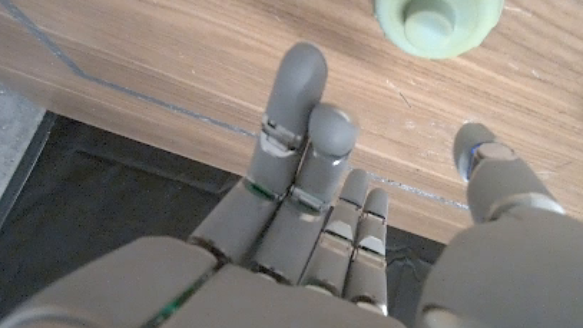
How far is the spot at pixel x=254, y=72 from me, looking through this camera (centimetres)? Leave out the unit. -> 31.5
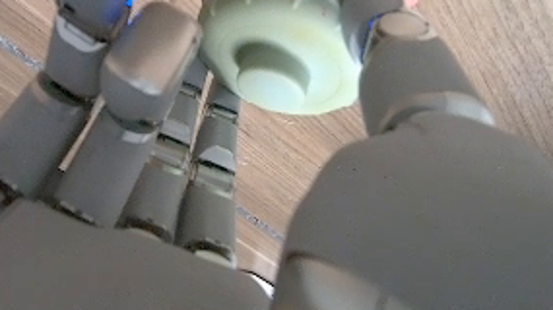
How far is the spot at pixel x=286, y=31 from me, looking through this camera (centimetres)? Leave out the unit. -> 13.0
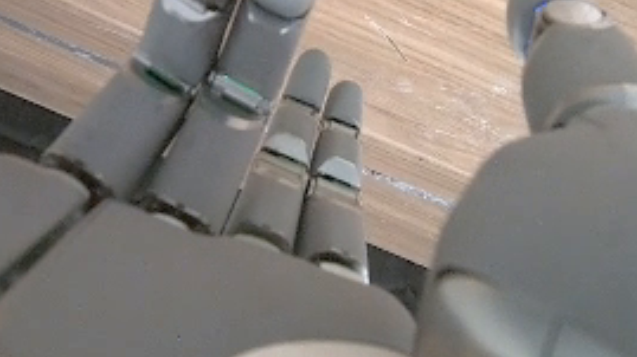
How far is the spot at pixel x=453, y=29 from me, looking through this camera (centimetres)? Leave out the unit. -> 23.8
